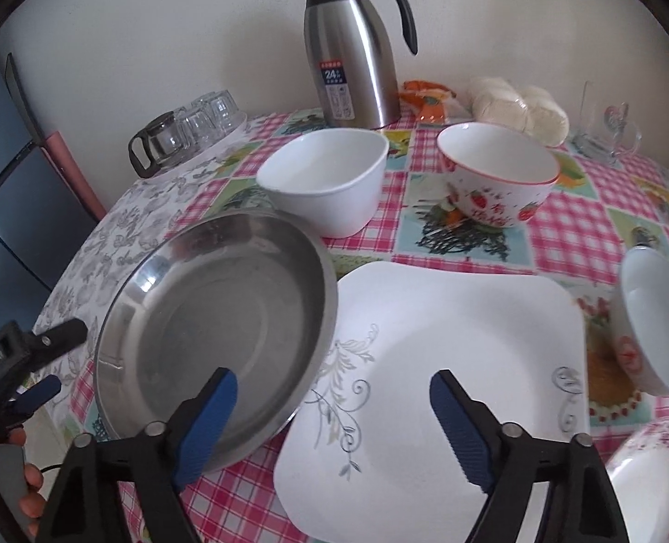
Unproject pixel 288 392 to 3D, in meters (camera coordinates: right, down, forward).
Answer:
(-0.029, 0.075, 0.162)

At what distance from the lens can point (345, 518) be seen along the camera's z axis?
9.9cm

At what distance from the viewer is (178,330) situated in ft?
0.734

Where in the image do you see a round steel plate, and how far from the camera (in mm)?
(215,327), 217 mm

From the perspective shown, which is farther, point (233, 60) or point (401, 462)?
point (233, 60)

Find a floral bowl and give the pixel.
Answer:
[648, 484]

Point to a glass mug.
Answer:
[607, 129]

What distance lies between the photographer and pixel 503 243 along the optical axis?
0.210 m

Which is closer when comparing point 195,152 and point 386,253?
point 386,253

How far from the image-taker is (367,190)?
21.4 centimetres

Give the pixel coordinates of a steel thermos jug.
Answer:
(354, 47)

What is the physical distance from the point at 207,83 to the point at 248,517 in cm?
79.3

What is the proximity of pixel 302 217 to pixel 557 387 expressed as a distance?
8.84 inches

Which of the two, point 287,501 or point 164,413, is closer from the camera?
point 287,501

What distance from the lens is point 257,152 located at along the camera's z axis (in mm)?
411

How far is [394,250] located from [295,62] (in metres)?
0.497

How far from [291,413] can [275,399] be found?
0.134 feet

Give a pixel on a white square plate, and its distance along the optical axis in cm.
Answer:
(410, 337), 17.2 cm

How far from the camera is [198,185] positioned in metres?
0.401

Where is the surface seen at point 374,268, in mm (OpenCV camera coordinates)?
(26, -2, 183)

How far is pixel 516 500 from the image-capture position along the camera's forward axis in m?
0.037

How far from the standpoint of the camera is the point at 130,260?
0.322m

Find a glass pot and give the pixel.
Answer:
(183,129)
